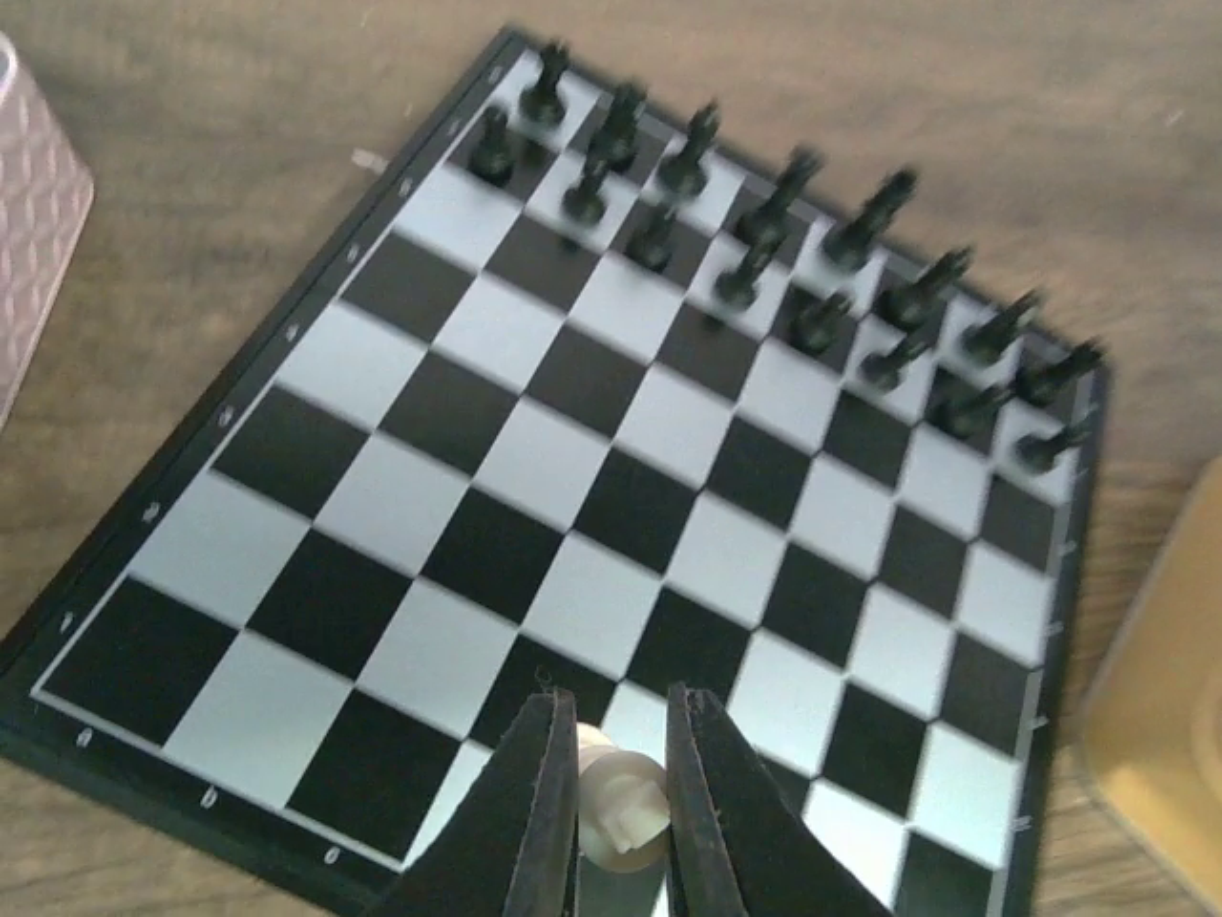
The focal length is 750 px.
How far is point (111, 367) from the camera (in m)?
0.22
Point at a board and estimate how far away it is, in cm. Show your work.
Position in the image: (499, 467)
Opposite edges: (224, 371), (1041, 808)
Apparent size = sqrt((1041 - 224)^2 + (808 - 371)^2) = 927 px
Actual size: about 27.7 cm
Depth = focal length * actual size / apparent size = 750 * 27.7 / 927 = 22.4 cm
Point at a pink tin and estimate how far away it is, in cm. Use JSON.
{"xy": [44, 176], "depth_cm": 20.9}
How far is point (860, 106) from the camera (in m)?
0.34
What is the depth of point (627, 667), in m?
0.21
